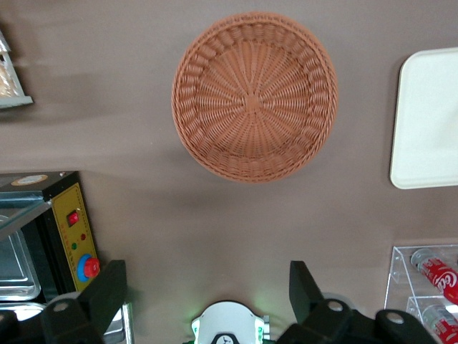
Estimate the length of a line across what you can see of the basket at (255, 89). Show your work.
Actual size ≈ 28.7 cm
Edge pixels: (172, 97), (337, 97)
Apparent size = 337 − 172 = 165 px
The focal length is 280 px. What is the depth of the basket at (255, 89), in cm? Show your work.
Distance = focal length × actual size / apparent size = 280 × 28.7 / 165 = 48.7 cm
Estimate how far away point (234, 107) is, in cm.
53.2
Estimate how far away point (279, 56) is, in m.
0.499
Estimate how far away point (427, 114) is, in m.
0.535
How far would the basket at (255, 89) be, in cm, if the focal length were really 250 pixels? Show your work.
Distance = focal length × actual size / apparent size = 250 × 28.7 / 165 = 43.5 cm
